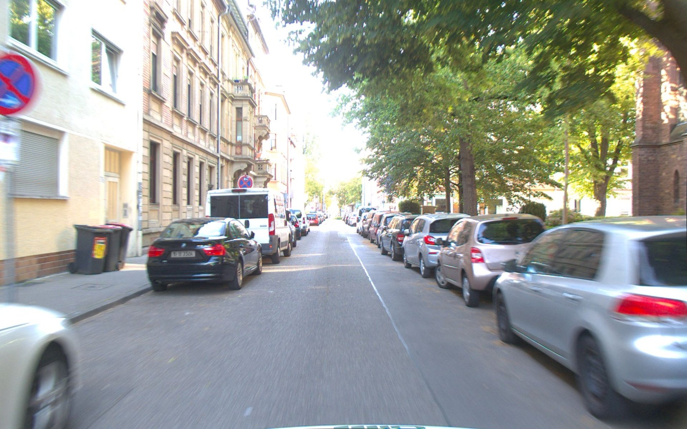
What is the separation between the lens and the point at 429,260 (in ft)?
45.2

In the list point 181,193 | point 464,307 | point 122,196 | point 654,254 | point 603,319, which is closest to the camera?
point 654,254

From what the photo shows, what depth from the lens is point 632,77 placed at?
2222 cm

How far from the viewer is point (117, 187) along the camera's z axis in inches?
683

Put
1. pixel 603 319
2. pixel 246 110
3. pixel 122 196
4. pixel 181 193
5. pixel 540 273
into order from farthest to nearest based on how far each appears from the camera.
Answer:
pixel 246 110
pixel 181 193
pixel 122 196
pixel 540 273
pixel 603 319

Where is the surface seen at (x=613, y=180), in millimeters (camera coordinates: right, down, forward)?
(23333, -2606, 50998)

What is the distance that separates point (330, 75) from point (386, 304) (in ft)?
21.9

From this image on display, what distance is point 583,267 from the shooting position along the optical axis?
505 centimetres

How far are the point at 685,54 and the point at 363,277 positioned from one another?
25.8ft

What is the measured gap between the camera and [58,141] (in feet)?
42.0

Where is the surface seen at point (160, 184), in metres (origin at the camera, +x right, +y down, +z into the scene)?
(-6.62, -0.90, 20.29)

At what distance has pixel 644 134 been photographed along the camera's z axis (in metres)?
32.4

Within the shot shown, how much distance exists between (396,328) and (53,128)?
9.32 meters

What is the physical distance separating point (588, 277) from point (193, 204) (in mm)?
22608

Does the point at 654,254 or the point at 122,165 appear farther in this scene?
the point at 122,165

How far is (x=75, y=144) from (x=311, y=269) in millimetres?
6413

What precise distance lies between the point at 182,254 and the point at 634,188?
29.4m

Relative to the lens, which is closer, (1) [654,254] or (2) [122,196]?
(1) [654,254]

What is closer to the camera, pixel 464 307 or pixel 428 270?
pixel 464 307

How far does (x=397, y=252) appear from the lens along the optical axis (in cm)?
1907

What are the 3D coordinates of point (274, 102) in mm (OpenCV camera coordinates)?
(-8494, -11810, 66148)

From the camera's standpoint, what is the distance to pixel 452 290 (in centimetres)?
1157

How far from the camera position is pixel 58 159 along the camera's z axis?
12792 mm
